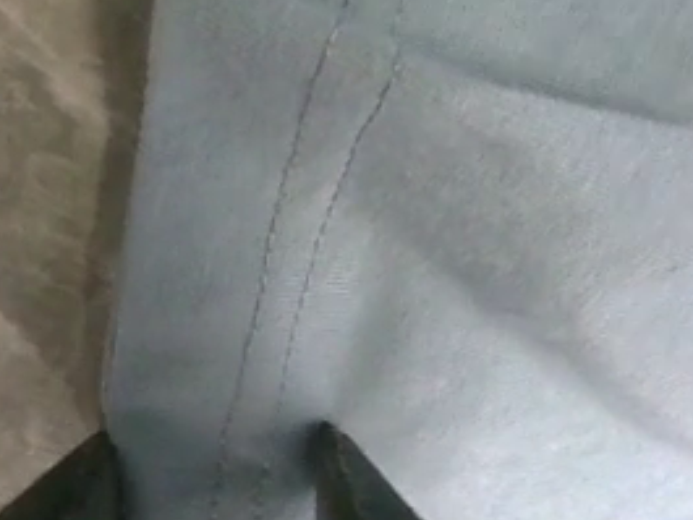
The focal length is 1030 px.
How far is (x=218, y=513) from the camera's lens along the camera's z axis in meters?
0.145

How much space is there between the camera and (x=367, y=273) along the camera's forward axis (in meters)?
0.127

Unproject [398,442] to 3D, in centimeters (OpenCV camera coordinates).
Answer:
(0.7, 2.5, 14.3)

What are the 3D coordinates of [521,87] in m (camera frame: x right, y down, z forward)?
(0.019, -0.019, 0.118)

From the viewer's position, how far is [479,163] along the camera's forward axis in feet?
0.393

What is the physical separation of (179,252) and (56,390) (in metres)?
0.032

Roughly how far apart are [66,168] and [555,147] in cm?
5.6

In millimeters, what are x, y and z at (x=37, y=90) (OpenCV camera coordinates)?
(-35, -19, 114)

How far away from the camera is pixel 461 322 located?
13.3cm

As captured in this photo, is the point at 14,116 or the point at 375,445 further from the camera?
the point at 375,445

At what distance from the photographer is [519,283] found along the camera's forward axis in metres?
0.129

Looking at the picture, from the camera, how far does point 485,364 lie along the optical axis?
137 mm

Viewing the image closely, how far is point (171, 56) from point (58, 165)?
0.83 inches

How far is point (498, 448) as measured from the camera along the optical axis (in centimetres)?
14.6

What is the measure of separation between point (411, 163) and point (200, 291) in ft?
0.099

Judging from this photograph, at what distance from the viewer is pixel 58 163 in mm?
119

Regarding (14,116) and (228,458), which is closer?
(14,116)

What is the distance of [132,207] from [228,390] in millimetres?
29

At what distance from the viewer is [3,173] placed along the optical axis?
0.119 m

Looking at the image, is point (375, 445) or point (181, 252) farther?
point (375, 445)

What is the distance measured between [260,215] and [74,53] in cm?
2.8
